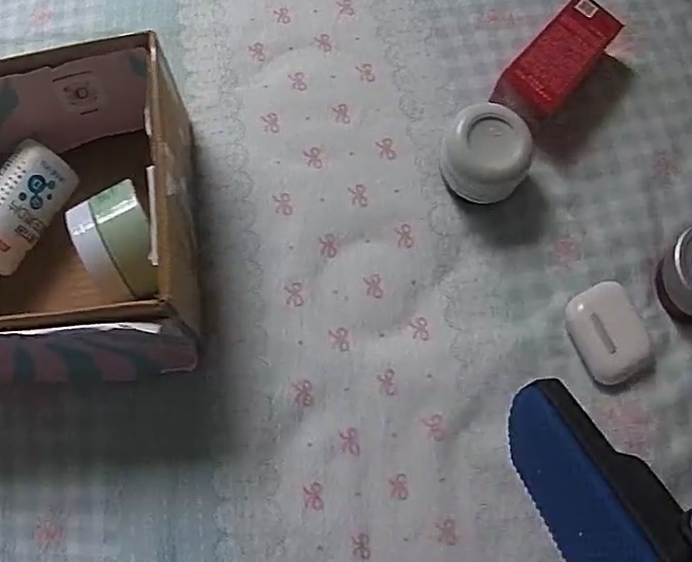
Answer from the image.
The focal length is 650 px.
the point at <207, 380> depth value - 14.6 in
range the point at <539, 90> to the point at <26, 116> - 13.0 in
estimated 3D distance, the point at <27, 179> to the point at <504, 224> - 11.9 in
sensor-to-point at <539, 90> distance - 15.0 in
the point at <207, 380> → the point at <443, 198> length - 7.2 in
